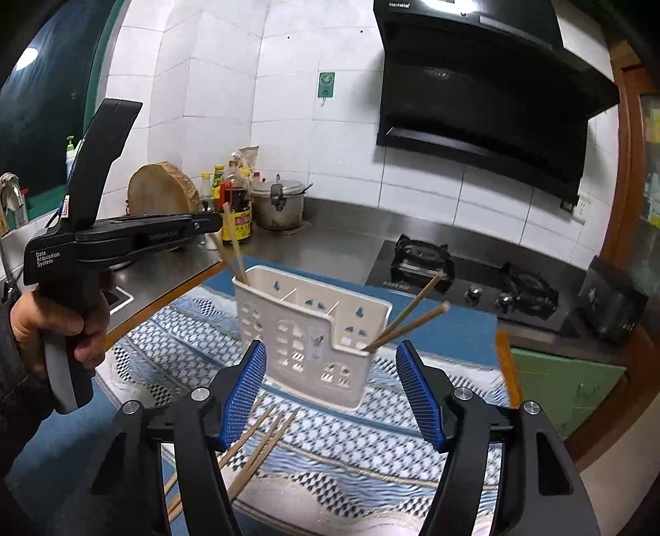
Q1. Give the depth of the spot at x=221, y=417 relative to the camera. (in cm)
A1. 6.9 cm.

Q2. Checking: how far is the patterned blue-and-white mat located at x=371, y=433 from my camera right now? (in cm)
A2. 28.3 cm.

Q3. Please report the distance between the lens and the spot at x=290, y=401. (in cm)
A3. 32.2 cm.

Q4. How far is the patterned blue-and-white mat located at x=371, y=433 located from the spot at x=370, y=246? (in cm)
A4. 75.2 cm.

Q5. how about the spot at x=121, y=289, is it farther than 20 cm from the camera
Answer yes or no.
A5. Yes.

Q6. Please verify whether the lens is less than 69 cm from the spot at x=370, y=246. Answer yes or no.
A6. No.

